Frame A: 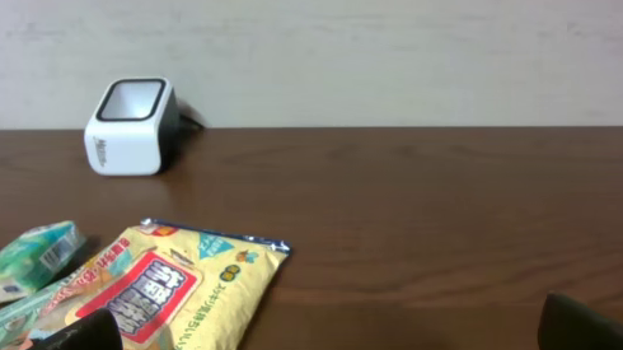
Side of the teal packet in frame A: left.
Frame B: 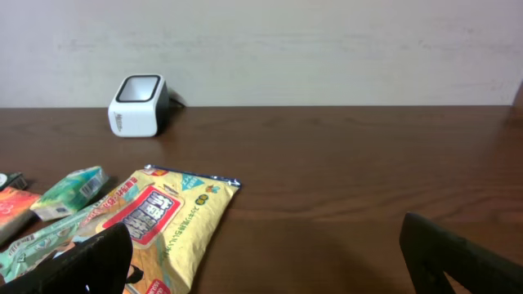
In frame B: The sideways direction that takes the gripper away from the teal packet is right.
